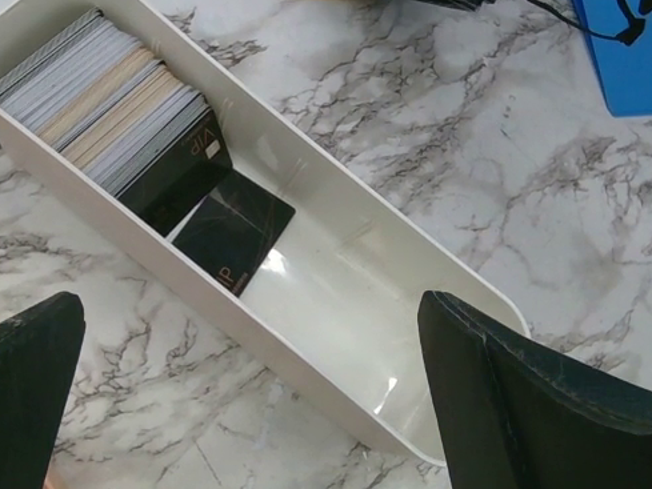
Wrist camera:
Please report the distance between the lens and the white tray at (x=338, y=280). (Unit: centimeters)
38.7
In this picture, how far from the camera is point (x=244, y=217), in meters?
0.370
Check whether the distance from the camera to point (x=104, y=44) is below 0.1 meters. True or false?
false
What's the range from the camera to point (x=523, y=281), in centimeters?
43.6
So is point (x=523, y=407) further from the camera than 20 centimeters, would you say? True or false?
false
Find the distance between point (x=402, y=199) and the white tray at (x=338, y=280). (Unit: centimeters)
8.1
